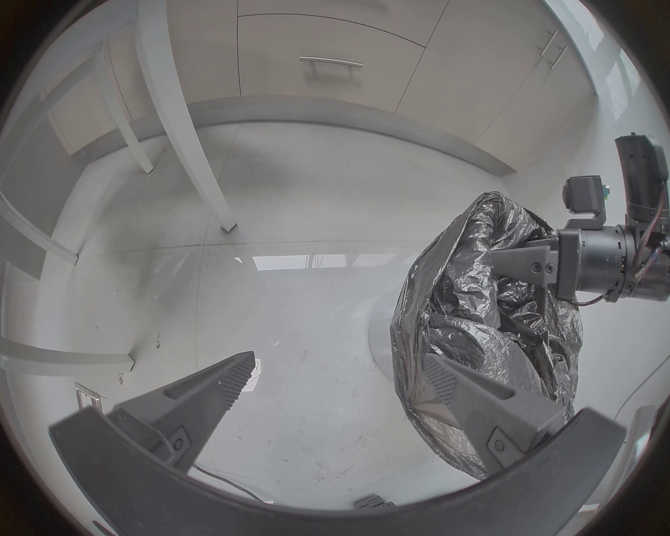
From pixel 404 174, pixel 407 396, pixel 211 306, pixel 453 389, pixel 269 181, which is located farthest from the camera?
pixel 404 174

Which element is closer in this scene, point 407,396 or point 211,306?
point 407,396

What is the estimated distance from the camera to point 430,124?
1.551ft

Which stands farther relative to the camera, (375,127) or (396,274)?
(375,127)

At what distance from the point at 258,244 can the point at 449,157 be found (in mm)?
839

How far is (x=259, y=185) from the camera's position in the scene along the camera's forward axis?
1.234 feet

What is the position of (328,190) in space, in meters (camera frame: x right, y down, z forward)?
(-0.017, -0.186, 0.409)

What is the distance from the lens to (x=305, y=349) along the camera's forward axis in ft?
0.920

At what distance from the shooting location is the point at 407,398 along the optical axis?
0.336ft

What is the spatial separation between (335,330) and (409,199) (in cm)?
39.4

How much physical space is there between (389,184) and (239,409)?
60.2cm

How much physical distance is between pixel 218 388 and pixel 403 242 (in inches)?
16.27

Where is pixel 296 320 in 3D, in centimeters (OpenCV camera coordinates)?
(-6.6, 8.7, 29.4)

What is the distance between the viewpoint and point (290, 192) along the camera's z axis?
385 millimetres

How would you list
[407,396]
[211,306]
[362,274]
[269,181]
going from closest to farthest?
[407,396] < [211,306] < [362,274] < [269,181]

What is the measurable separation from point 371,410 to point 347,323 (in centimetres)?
16.4

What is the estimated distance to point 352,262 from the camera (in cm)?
35.4

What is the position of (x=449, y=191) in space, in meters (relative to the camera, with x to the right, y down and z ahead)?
(0.389, -0.265, 0.527)

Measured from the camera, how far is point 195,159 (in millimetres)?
168

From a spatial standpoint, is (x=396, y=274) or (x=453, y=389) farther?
(x=396, y=274)

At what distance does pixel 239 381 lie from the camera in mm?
77

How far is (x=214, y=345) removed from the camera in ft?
0.817

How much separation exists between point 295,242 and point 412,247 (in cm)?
26.6
